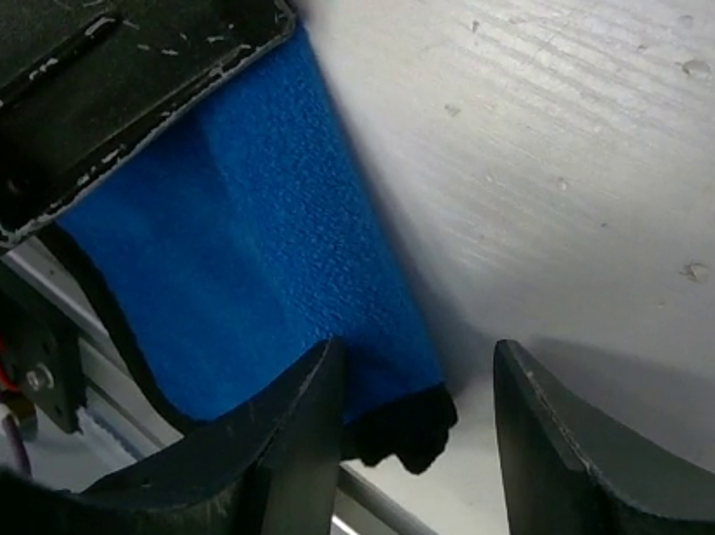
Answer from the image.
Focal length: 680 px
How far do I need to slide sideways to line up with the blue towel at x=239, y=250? 4.8 centimetres to the left
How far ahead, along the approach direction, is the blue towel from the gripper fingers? around 4.0 centimetres
